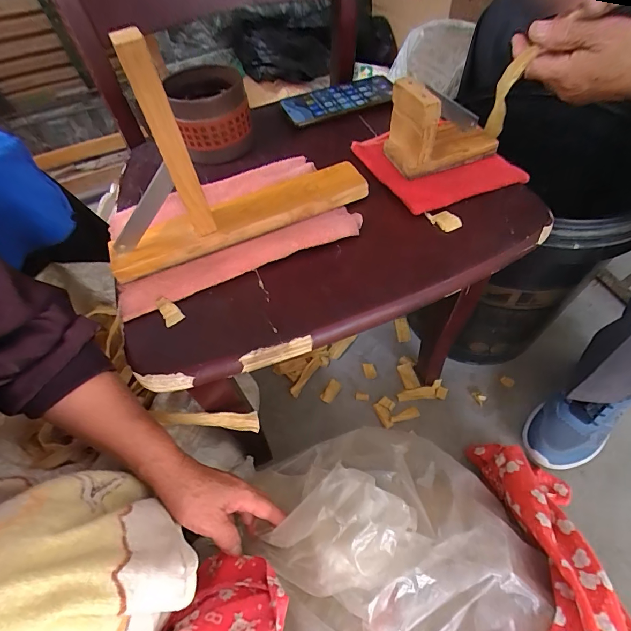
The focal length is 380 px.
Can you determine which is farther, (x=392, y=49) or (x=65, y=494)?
(x=392, y=49)

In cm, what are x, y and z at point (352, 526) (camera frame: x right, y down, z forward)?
(3.4, 19.5, 34.6)

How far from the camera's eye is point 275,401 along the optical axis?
744mm

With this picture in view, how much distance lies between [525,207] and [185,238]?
1.125ft

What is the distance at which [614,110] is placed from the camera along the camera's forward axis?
1.701ft

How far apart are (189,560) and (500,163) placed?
491 mm

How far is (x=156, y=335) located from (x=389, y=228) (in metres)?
0.247

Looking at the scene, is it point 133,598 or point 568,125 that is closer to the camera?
point 133,598

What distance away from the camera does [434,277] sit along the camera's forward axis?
33.8 cm

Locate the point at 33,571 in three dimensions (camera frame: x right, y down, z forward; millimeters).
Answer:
(-160, 146, 213)

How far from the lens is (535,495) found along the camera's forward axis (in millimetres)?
513

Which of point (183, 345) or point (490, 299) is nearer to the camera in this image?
point (183, 345)

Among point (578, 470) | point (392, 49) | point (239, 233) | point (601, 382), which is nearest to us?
point (239, 233)

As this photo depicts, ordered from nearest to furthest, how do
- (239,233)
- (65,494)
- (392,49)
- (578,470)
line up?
(65,494)
(239,233)
(578,470)
(392,49)

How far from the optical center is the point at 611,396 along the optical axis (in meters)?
0.566

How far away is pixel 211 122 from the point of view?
0.426 m

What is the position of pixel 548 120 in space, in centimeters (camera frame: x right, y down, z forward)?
(34.2, -28.7, 55.2)

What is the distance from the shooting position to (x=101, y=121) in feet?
3.898

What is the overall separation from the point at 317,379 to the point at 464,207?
0.469m

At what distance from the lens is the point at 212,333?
322 millimetres

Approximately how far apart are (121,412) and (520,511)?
0.509 m

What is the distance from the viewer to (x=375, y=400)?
727 millimetres

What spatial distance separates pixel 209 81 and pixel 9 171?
27.2 cm
